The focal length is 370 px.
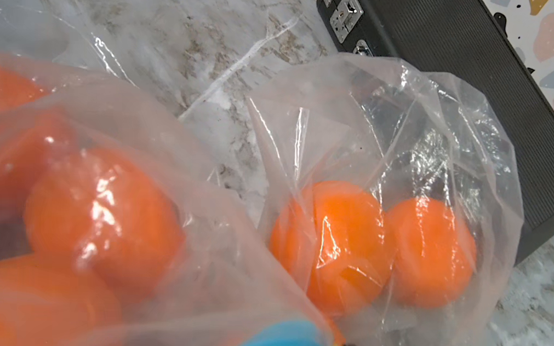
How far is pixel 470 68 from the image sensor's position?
34.1cm

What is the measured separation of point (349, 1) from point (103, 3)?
204mm

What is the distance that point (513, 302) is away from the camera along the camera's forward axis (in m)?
0.32

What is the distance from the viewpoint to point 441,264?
0.22 m

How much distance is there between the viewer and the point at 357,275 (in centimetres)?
20.2

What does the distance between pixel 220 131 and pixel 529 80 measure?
1.126 feet

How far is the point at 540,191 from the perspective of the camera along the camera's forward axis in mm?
304

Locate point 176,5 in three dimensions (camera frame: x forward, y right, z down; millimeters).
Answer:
(322, -83, -134)

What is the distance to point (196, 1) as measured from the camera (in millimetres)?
333

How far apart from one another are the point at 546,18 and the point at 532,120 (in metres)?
0.24

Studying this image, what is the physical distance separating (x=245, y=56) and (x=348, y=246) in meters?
0.20

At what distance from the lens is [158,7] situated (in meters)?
0.32

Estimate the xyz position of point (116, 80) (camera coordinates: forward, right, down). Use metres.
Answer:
(0.269, -0.108, -0.060)

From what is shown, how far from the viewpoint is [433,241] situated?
22.0 cm

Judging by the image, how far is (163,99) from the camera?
0.28m

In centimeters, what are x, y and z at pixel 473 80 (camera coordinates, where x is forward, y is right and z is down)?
(33.4, 19.2, -8.4)
